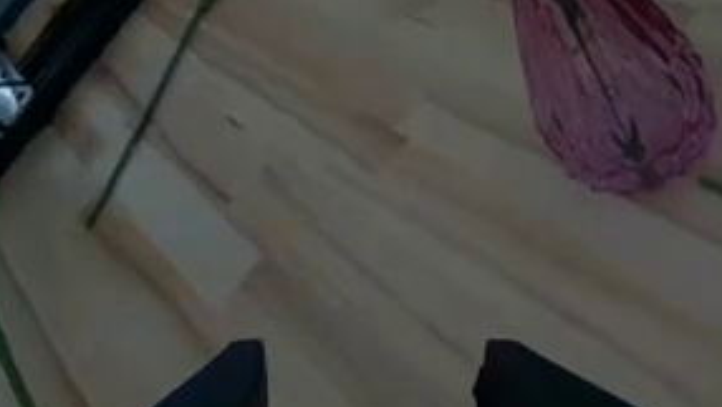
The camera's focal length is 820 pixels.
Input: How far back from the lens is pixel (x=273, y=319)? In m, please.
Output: I'd estimate 0.421 meters.
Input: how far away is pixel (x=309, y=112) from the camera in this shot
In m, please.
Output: Somewhere near 0.486 meters.
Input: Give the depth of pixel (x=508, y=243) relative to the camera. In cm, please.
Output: It's about 37.0 centimeters away.
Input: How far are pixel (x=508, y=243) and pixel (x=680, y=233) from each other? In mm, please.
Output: approx 72 millimeters
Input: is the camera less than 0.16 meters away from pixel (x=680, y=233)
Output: No.
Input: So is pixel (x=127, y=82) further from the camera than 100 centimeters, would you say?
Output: No.
